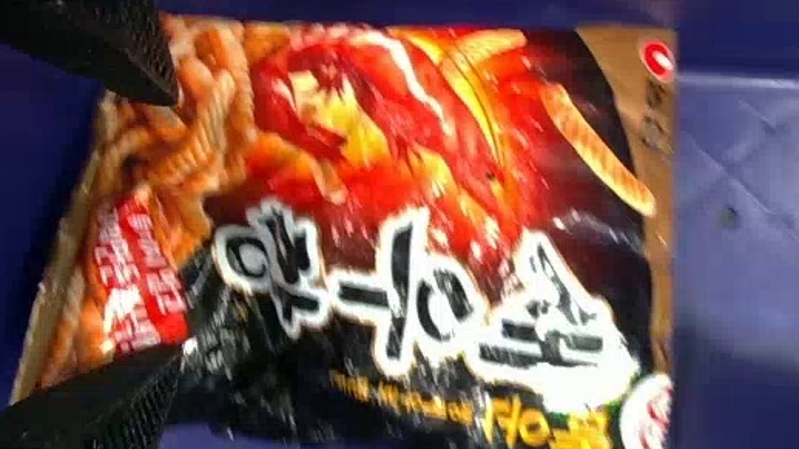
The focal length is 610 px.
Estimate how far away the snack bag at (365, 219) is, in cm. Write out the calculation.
Real span: about 19.0 cm
Edges: (95, 153), (670, 294)
Span in the image = sqrt((670 - 95)^2 + (294 - 153)^2) = 592 px
Depth = focal length * real span / span in the image = 610 * 19.0 / 592 = 19.6 cm
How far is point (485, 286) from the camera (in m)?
0.179
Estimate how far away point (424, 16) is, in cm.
21.8
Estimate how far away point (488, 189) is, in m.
0.181
